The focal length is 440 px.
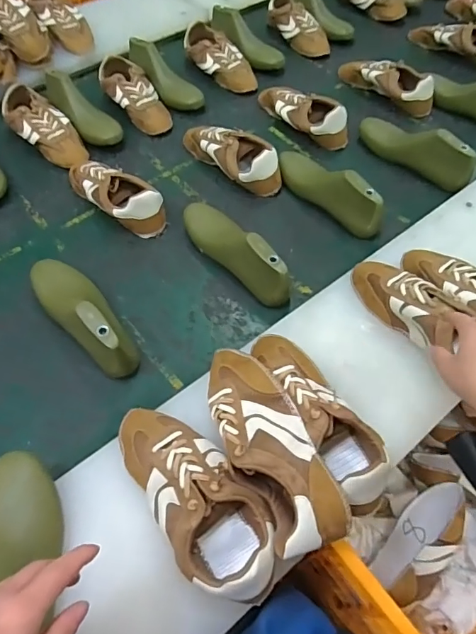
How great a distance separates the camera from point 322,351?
63.3 cm

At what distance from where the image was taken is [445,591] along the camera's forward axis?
76.4 centimetres

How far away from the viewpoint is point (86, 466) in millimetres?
534

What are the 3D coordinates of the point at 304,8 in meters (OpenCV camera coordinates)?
(0.174, -0.809, 1.162)

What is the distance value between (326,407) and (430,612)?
542 mm

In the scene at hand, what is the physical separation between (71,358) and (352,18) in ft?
4.060

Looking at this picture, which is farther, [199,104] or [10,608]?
[199,104]

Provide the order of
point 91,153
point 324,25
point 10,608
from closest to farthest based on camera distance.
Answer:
point 10,608, point 91,153, point 324,25

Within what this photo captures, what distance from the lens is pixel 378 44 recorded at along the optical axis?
1.174m

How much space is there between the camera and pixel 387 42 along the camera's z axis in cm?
118.9

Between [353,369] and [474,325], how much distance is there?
7.54 inches

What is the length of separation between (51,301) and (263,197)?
1.422 feet

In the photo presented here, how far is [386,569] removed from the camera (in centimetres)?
77.1

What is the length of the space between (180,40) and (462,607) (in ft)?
4.501

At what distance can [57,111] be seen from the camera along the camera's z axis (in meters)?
0.926

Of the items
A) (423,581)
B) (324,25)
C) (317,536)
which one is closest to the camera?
(317,536)

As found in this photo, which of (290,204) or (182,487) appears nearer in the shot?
(182,487)

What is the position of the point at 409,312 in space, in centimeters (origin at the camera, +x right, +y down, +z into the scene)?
(23.0, -0.6, 59.3)

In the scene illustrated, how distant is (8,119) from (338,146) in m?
0.690

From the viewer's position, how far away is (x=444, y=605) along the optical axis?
759 millimetres

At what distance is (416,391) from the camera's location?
592 millimetres

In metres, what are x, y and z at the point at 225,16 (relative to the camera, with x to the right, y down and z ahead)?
(-0.031, -0.752, 1.109)

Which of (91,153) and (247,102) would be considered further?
(247,102)
